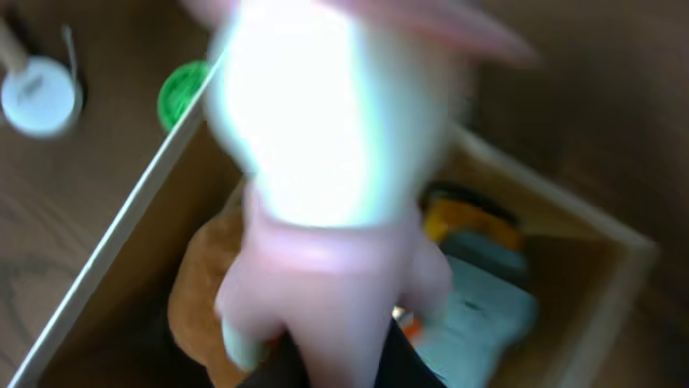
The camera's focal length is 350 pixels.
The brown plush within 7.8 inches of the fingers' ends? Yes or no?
Yes.
